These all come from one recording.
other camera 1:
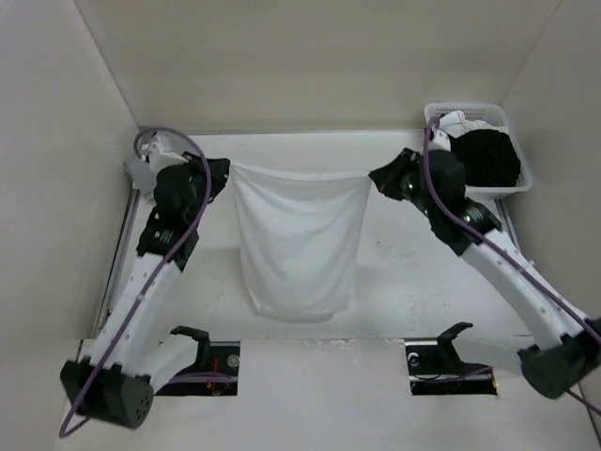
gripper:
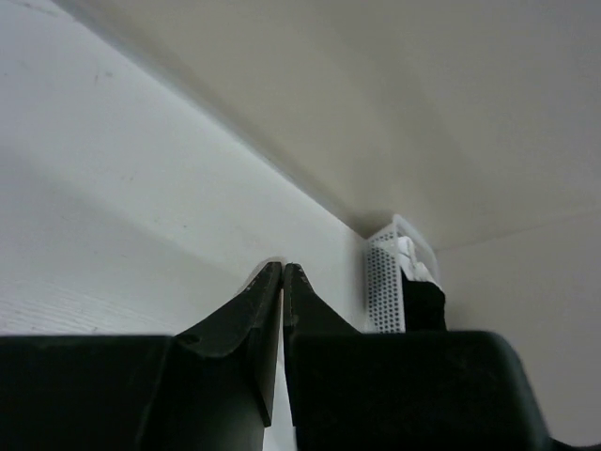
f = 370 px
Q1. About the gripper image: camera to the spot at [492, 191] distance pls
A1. The spot at [492, 191] lies at roughly 75.2 cm from the camera.

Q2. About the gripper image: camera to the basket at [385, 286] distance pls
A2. The range from the camera to the basket at [385, 286] is 78.9 cm.

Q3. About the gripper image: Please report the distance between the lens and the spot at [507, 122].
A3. The spot at [507, 122] lies at roughly 58.9 cm from the camera.

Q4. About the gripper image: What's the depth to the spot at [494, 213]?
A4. Looking through the camera, the spot at [494, 213] is about 81.7 cm away.

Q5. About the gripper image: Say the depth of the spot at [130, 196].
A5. Seen from the camera, the spot at [130, 196] lies at a depth of 45.2 cm.

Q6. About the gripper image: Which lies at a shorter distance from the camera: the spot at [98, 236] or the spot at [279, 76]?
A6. Of the spot at [98, 236] and the spot at [279, 76], the shallower in depth is the spot at [98, 236].

